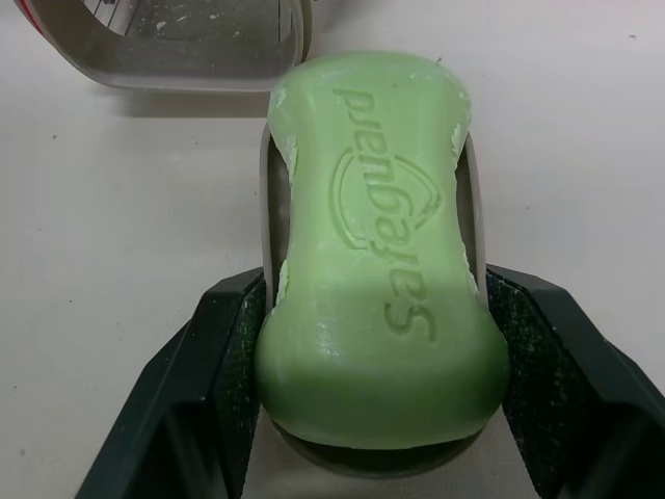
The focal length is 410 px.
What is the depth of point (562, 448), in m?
0.06
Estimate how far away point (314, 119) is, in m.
0.09
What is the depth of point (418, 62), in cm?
9.6
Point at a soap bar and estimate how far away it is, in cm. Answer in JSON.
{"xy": [374, 260], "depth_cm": 7.5}
